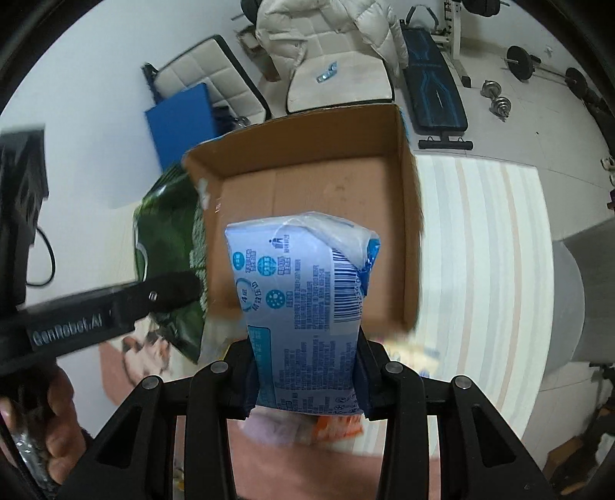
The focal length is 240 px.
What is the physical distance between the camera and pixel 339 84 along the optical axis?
2.371 ft

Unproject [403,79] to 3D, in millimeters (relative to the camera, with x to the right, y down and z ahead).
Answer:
(515, -969, 930)

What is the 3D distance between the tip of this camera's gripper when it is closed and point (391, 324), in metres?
0.20

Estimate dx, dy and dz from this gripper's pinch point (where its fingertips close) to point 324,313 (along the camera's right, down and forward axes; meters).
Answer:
(0.005, -0.018, -0.048)

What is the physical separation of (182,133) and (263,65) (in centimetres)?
110.3

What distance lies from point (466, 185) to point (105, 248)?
989mm

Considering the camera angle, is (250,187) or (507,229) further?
(250,187)

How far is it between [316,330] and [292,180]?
328mm

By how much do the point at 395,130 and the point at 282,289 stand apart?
0.29 metres

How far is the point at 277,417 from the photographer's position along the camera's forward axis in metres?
0.32

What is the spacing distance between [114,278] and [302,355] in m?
0.74

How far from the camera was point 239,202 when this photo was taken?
40.1 centimetres

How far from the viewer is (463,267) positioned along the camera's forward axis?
27.0cm

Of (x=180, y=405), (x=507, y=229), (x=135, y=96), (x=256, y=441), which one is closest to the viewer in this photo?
(x=180, y=405)

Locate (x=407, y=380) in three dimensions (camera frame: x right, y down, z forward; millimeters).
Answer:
(33, 39, 65)

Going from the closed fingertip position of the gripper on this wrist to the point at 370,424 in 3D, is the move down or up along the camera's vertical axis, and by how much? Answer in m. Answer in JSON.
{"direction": "down", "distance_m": 0.199}

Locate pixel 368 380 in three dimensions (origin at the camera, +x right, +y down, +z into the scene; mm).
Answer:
(21, 40, 71)

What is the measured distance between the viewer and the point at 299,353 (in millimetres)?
85

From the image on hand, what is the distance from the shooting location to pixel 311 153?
13.63 inches

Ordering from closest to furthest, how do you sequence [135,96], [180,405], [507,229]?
[180,405] → [507,229] → [135,96]

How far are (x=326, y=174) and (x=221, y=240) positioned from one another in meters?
0.21

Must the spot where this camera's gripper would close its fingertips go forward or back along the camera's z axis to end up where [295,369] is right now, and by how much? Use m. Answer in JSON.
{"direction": "back", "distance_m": 0.043}

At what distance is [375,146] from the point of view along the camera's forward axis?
0.31 m

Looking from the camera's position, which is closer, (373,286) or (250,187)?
(373,286)

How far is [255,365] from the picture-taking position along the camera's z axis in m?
0.09

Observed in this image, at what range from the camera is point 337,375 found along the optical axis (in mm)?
87
